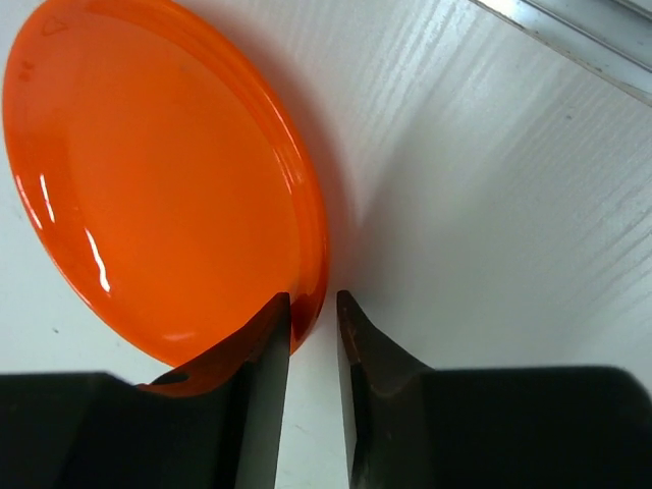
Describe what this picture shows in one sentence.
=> A glossy orange plate lies on a white surface, with two dark gripper fingers at the bottom, one of them over the plate's edge, and a shiny metallic strip in the top right corner.
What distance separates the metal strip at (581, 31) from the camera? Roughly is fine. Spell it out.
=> nine centimetres
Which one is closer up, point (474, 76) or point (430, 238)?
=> point (474, 76)
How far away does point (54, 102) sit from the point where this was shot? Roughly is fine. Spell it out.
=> sixteen centimetres
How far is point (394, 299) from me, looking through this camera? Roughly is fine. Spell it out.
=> fourteen centimetres
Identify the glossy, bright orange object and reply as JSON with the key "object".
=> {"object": "plate"}
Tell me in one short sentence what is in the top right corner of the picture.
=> It is a shiny, silvery strip that looks like a metal rail or edge.
